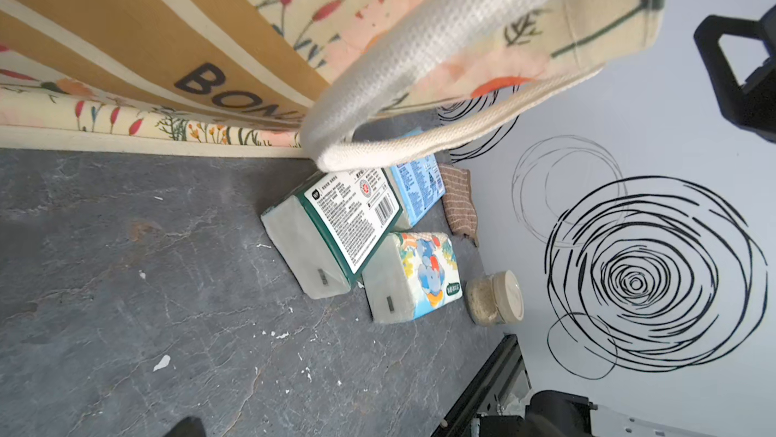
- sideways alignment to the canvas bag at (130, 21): 0.086 metres left
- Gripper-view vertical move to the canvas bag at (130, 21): up
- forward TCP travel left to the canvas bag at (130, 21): 0.089 metres
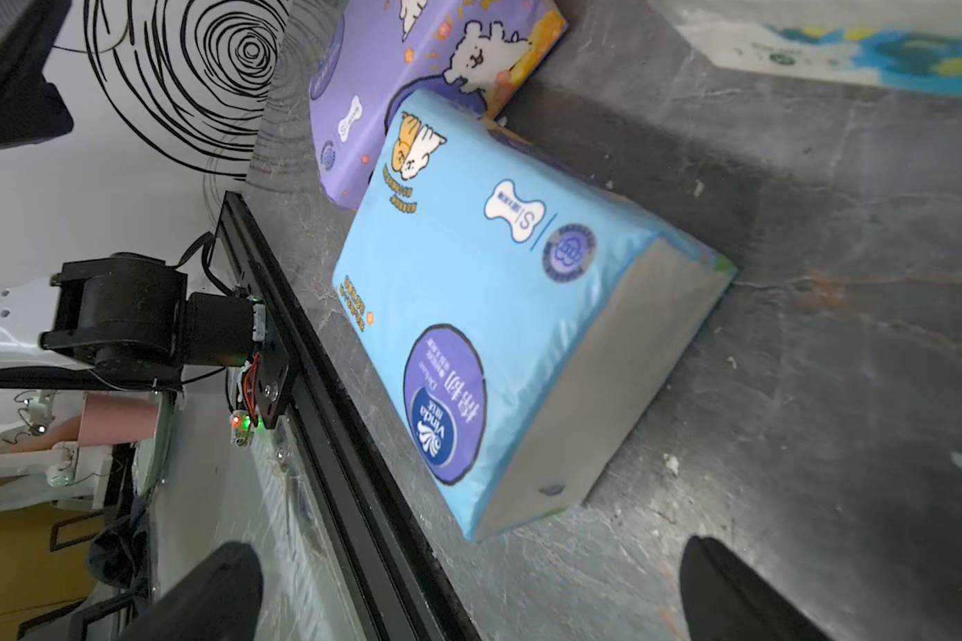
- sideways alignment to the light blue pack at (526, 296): 0.015 metres right
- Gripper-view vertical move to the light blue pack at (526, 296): up
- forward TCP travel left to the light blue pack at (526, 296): 0.050 metres
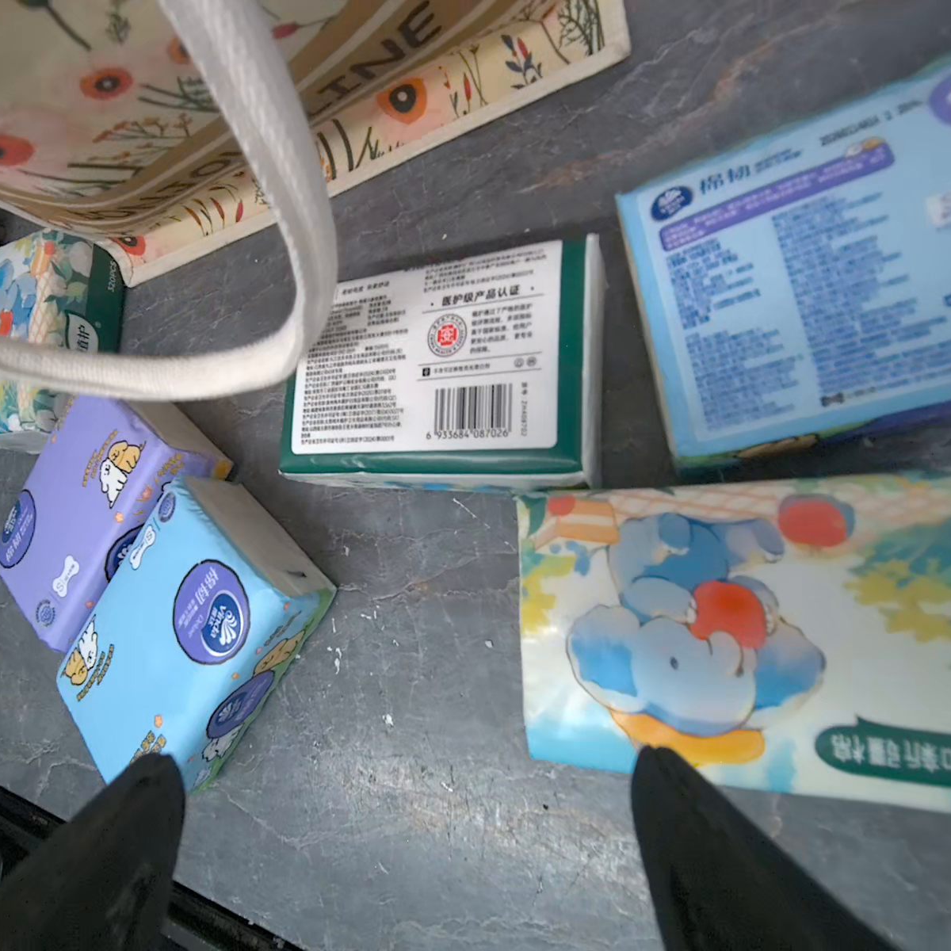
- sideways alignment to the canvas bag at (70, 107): 0.157 metres left
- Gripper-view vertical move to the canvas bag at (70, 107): up
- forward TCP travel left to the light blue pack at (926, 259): 0.101 metres
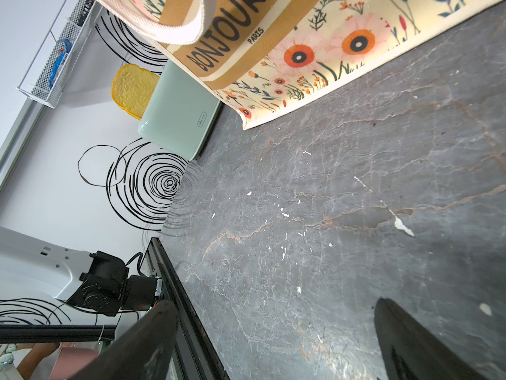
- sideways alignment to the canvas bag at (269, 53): 0.008 metres left
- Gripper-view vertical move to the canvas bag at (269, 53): up
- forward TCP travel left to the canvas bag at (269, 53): 0.204 metres
